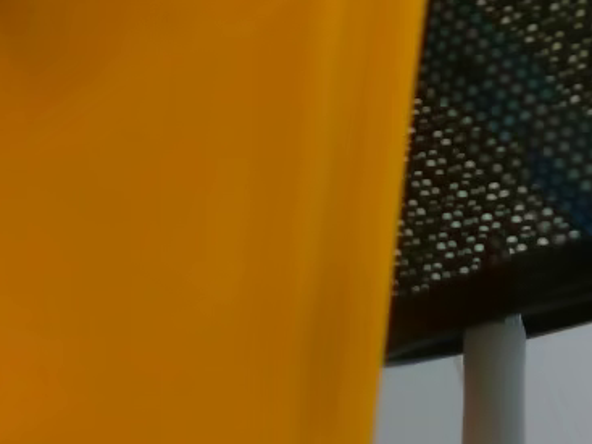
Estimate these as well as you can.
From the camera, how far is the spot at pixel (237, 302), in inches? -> 5.6 inches.
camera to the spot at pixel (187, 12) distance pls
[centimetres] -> 14.4 centimetres.
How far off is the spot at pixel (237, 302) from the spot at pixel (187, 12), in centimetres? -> 4.3 centimetres.
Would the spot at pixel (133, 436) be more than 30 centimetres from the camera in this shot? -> Nope.
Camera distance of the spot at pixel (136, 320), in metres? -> 0.159 metres.
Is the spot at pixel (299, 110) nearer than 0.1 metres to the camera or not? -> Nope.
